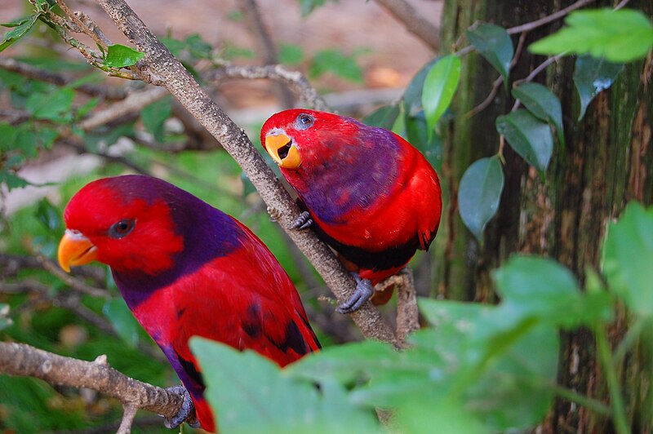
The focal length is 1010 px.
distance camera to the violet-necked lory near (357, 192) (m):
0.589
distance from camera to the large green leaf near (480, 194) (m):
0.611
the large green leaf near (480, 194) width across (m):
0.026
